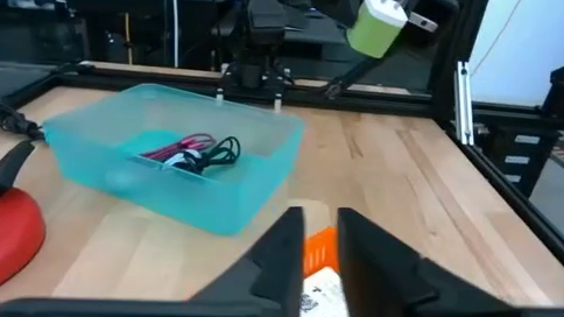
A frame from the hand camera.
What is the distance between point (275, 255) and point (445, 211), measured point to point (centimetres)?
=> It's about 43.1cm.
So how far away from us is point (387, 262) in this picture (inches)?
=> About 2.8in from the camera.
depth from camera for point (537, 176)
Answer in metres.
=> It's roughly 0.768m from the lens.
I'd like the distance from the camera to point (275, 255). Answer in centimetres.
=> About 7.3cm from the camera.
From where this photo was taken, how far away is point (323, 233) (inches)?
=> About 11.9in.
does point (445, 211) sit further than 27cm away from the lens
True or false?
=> true
